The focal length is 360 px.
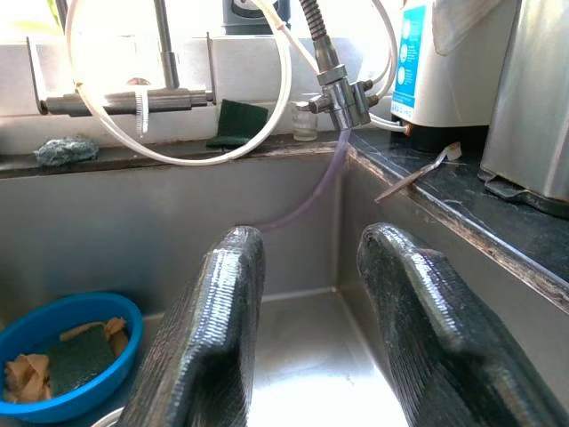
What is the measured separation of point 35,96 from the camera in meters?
0.37

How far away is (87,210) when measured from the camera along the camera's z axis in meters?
0.41

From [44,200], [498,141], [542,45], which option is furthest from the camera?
[44,200]

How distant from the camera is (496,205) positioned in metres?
0.27

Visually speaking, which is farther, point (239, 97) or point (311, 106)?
point (239, 97)

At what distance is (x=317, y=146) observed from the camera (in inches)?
17.69

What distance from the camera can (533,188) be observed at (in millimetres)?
261

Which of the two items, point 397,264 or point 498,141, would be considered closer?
point 397,264

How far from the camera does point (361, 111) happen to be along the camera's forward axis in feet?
1.02

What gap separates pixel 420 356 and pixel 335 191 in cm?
40.2

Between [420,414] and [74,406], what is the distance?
38.5cm

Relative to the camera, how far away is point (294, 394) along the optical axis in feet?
1.25

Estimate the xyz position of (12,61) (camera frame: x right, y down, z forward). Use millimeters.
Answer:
(-306, -170, 391)

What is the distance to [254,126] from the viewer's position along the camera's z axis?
0.45 m

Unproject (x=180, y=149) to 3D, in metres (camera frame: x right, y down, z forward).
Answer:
(-0.131, -0.080, 0.433)

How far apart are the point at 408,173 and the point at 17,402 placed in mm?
457

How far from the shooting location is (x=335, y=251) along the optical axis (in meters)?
0.50

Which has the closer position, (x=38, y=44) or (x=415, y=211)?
(x=415, y=211)

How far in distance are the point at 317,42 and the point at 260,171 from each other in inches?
7.25

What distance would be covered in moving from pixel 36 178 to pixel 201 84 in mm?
211

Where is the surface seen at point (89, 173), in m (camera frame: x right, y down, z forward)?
(-0.225, -0.046, 0.399)

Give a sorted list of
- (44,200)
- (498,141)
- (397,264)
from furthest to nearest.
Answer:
(44,200) > (498,141) > (397,264)

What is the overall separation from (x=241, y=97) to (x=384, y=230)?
40.0 centimetres
